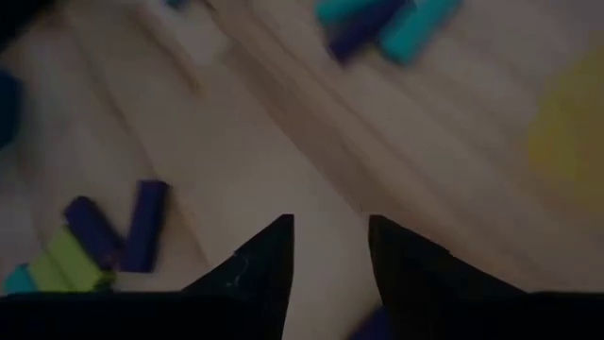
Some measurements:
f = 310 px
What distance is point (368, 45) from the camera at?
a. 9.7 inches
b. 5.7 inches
a. 9.7 inches
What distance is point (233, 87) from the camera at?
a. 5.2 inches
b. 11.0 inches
b. 11.0 inches
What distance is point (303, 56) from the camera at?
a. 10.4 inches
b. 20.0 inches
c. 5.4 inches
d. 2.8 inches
a. 10.4 inches
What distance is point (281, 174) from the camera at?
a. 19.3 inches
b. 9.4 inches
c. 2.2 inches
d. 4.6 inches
b. 9.4 inches
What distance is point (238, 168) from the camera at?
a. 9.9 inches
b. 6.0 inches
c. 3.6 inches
a. 9.9 inches
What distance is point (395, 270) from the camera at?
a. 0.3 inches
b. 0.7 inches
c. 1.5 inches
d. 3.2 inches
d. 3.2 inches
